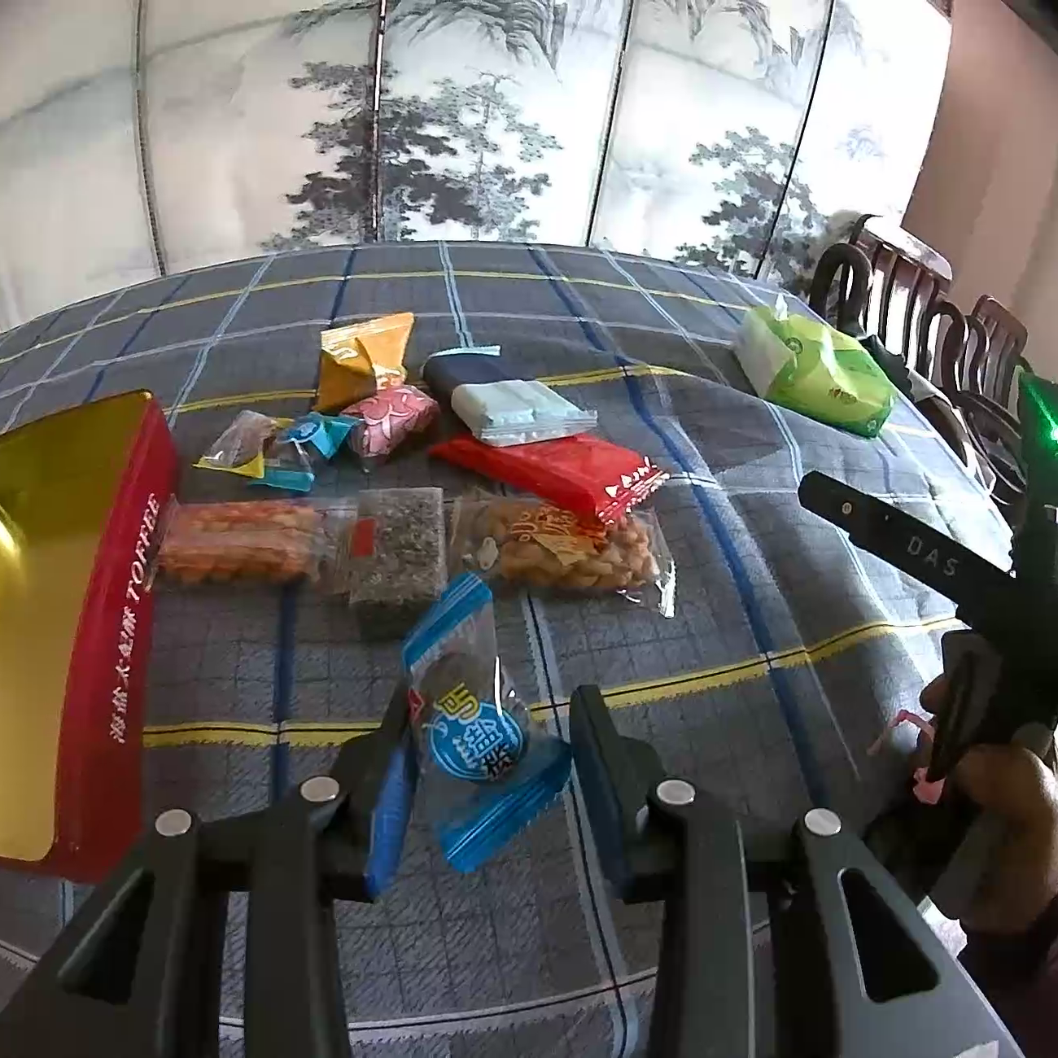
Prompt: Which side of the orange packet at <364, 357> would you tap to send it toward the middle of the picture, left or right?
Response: left

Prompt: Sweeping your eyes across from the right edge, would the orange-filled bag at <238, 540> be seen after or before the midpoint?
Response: after

